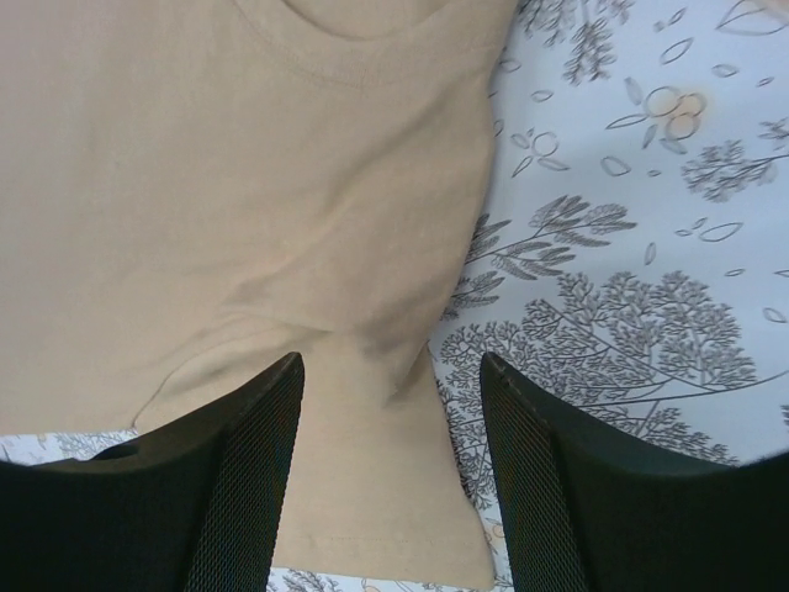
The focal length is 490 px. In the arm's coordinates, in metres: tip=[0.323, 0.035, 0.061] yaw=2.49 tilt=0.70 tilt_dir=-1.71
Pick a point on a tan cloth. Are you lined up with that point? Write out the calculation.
Tan cloth: pixel (242, 181)
Where the gripper would land, going straight down: (443, 314)
Gap right in the picture ≈ -0.096 m
Gap up in the picture ≈ 0.051 m
Picture right, in the arm's axes = (cos(yaw), sin(yaw)) = (cos(2.49), sin(2.49)) = (-0.795, 0.606)
Picture up, in the arm's axes = (-sin(yaw), cos(yaw)) = (-0.606, -0.795)
Move = gap right × picture right + gap up × picture up = -0.096 × (-0.795, 0.606) + 0.051 × (-0.606, -0.795) = (0.045, -0.099) m
Target = tip + move = (0.323, 0.035) + (0.045, -0.099) = (0.368, -0.064) m
Distance to move = √(0.045² + (-0.099)²) = 0.109 m
Lined up (within 0.02 m)? 0.109 ≥ 0.02, so no
